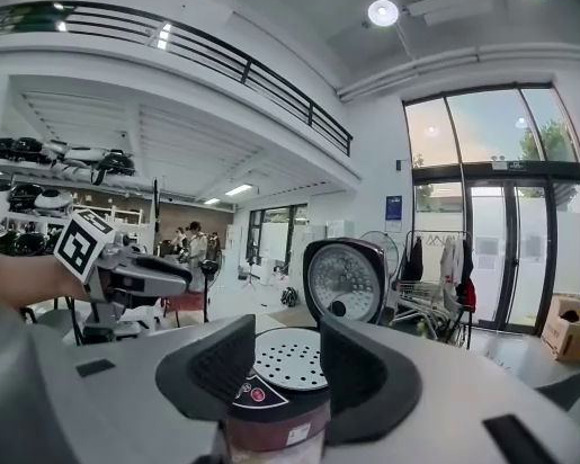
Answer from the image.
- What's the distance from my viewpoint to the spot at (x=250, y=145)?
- I'd say 101.6 inches.
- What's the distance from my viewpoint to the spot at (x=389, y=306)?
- I'd say 106.3 inches.
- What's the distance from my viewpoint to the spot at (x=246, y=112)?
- I'd say 66.3 inches.
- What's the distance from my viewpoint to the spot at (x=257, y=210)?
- I'd say 235.7 inches.
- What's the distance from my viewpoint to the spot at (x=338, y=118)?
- I'd say 138.0 inches.
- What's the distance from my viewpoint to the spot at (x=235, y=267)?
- I'd say 234.2 inches.
